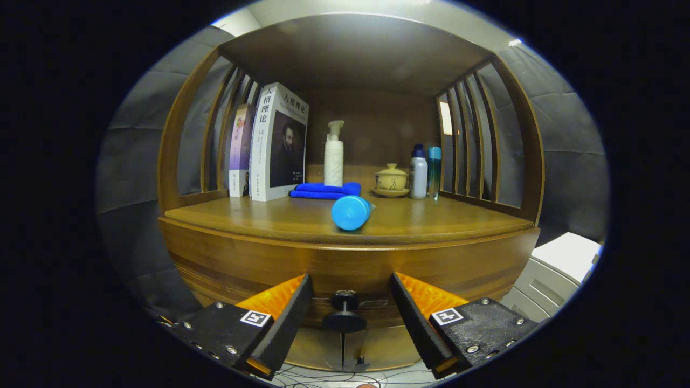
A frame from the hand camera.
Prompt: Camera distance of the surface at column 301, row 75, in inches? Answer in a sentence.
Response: From the lens, the surface at column 301, row 75 is about 13.6 in away.

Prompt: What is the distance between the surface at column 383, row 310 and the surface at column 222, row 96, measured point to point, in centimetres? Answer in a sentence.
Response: The surface at column 222, row 96 lies at a distance from the surface at column 383, row 310 of about 46.8 cm.

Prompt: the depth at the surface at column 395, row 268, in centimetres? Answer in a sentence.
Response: From where the picture was taken, the surface at column 395, row 268 is about 13.7 cm away.

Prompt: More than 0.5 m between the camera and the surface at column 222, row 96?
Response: no

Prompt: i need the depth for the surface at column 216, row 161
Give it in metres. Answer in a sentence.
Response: The camera is separated from the surface at column 216, row 161 by 0.271 m.

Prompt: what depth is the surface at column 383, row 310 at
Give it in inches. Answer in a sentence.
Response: The camera sees the surface at column 383, row 310 at a depth of 5.7 in.

